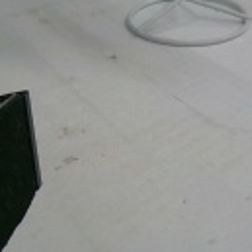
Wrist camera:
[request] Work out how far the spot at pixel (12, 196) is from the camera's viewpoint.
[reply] Somewhere near 0.085 m.
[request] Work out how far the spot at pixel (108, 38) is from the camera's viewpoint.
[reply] Somewhere near 0.444 m.
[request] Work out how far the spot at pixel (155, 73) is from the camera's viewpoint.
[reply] Somewhere near 0.376 m.
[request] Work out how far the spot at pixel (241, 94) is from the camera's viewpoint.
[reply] Somewhere near 0.338 m.
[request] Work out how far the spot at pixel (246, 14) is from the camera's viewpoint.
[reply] Somewhere near 0.458 m.
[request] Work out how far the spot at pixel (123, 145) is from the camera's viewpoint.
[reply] Somewhere near 0.300 m.
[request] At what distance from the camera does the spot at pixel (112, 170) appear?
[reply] I'd estimate 0.280 m.
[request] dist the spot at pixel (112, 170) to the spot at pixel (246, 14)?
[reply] Around 0.276 m, point to point.
